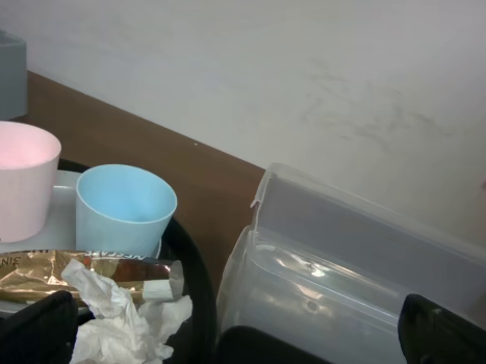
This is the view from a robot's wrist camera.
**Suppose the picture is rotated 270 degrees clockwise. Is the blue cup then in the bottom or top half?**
Bottom

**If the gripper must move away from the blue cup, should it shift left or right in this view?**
Right

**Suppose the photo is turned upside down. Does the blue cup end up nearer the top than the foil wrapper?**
No

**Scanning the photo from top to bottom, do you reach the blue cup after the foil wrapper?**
No

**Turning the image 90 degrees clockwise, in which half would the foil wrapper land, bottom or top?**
Top

